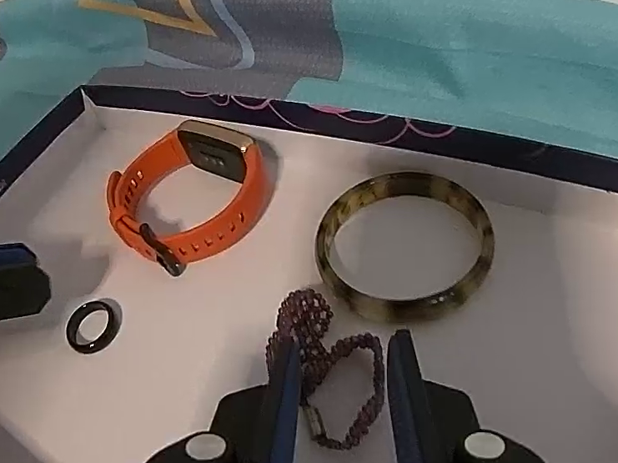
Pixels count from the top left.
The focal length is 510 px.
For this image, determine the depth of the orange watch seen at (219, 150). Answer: It's 0.205 m away.
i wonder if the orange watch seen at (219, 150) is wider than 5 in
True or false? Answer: False.
